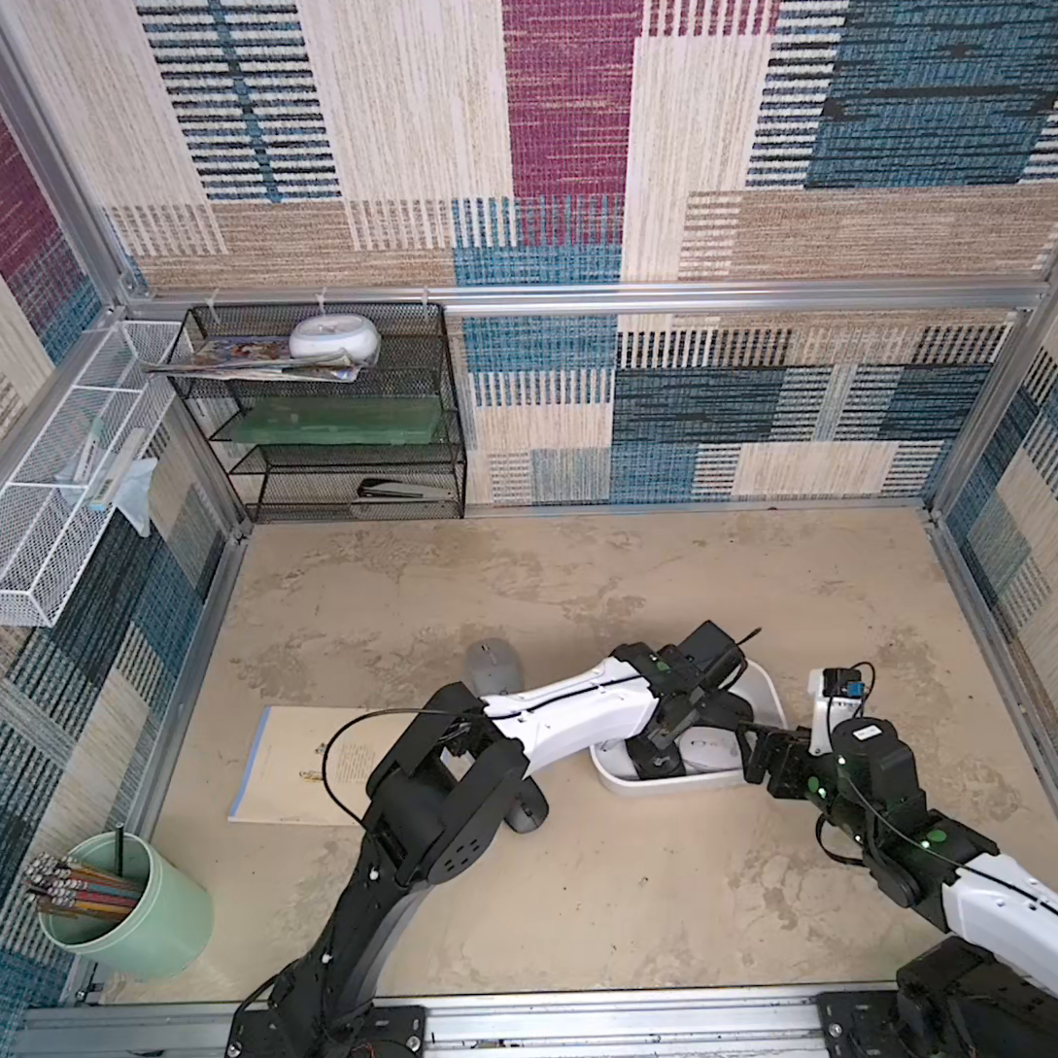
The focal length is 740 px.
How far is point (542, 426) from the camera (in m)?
1.148
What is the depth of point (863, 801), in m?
0.644
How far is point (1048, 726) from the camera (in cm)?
101.6
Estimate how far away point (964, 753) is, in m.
0.952
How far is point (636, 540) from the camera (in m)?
1.187
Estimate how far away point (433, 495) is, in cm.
110.8
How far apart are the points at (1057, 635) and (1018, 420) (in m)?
0.313
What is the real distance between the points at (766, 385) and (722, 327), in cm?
12.5
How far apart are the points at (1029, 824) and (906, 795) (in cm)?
38.4
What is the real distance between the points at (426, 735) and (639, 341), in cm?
69.3
